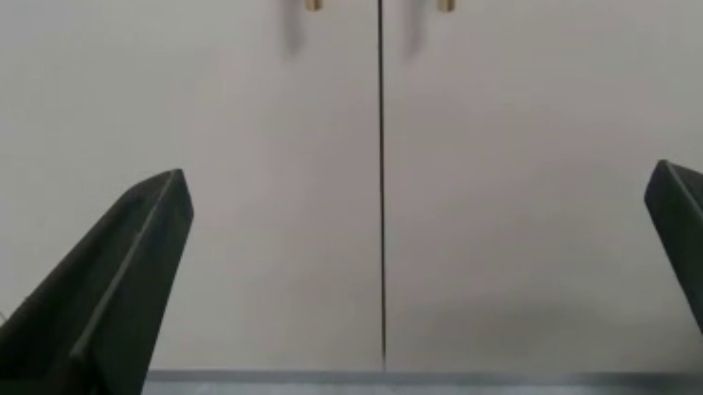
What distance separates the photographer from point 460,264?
21.52 inches

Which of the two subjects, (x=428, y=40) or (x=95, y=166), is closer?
(x=428, y=40)

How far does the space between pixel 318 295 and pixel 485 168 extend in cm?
21.1

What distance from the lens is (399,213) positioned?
1.651 ft

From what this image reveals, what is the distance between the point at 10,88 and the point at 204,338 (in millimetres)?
315

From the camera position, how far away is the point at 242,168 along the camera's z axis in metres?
0.475

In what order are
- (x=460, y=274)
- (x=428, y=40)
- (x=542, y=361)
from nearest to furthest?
(x=428, y=40), (x=460, y=274), (x=542, y=361)

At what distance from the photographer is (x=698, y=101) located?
420 millimetres

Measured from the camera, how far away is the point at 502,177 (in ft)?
1.554

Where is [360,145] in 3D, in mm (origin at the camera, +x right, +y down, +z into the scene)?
(7, -39, 456)

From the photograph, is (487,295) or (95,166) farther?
(487,295)

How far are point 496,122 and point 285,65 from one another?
0.503ft

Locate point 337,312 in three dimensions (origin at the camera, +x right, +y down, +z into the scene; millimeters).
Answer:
(-13, 112, 602)

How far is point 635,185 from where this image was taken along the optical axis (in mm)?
475

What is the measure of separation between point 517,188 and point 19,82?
0.369 metres

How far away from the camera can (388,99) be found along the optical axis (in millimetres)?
427

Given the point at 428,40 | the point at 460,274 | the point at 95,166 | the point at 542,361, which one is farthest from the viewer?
the point at 542,361

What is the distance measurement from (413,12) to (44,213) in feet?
1.145

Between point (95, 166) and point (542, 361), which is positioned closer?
point (95, 166)

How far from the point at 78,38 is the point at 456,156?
271mm

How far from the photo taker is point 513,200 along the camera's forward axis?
1.605 ft

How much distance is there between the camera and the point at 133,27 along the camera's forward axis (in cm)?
39.6

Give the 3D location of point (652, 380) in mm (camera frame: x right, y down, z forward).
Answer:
(387, 235, 764)
